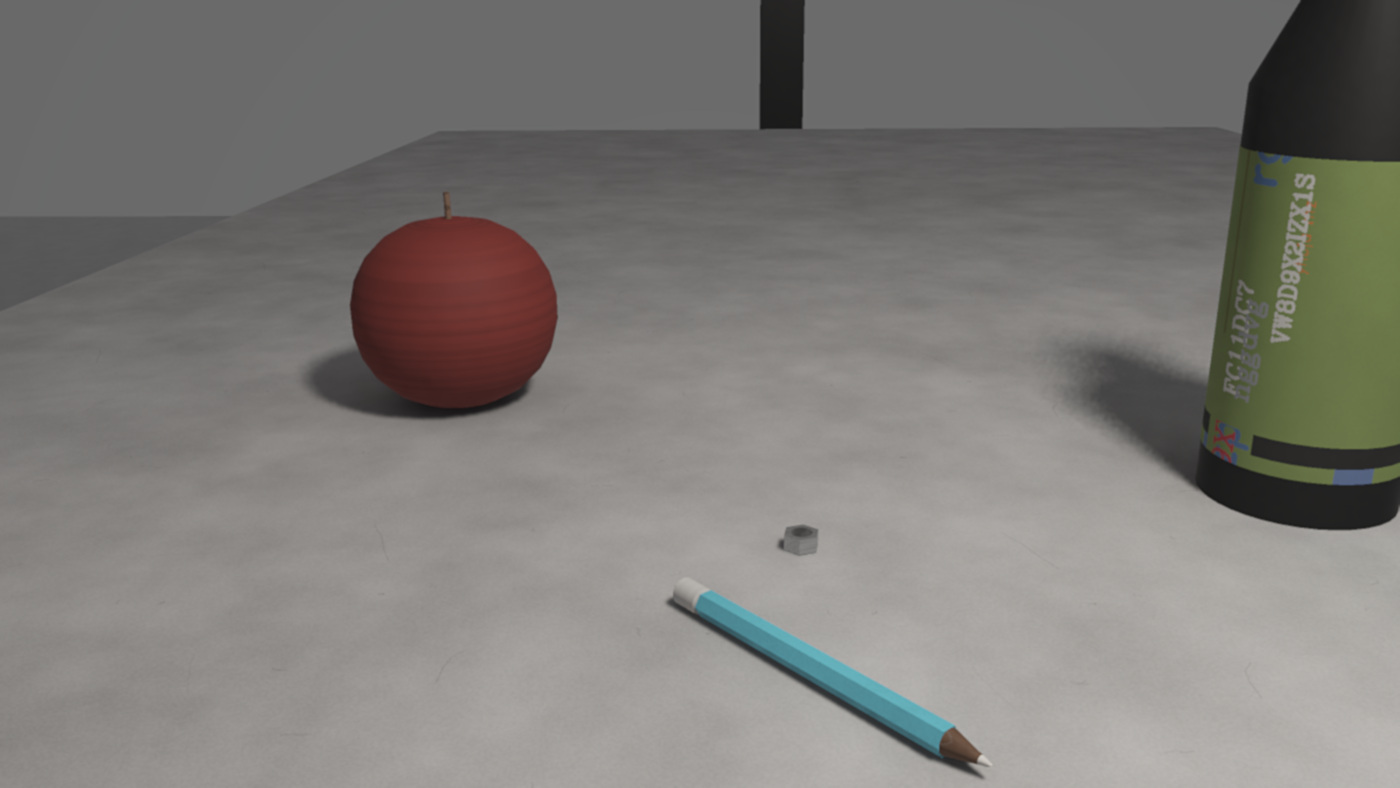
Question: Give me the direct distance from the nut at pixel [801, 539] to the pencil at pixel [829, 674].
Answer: 7.3 cm

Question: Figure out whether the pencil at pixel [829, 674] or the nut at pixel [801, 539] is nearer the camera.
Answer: the pencil

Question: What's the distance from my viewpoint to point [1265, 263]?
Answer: 34.5 cm

